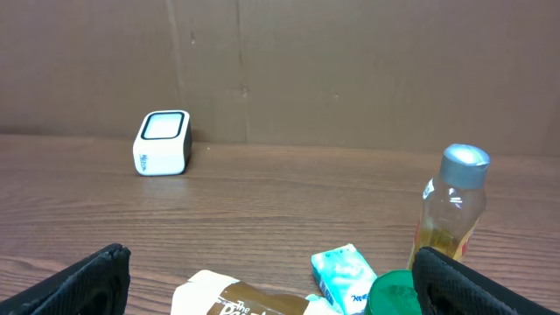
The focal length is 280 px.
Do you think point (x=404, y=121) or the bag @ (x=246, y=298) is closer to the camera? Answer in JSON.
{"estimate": "bag @ (x=246, y=298)"}
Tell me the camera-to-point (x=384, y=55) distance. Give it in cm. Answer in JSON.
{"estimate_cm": 52.9}
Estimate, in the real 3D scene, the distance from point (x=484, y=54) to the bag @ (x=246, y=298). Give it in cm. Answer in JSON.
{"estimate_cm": 56.3}
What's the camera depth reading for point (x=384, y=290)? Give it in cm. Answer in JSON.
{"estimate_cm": 19.8}
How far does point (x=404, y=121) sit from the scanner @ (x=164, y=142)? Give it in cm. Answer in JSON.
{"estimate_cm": 46.8}
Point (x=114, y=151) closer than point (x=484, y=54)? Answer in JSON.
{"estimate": false}
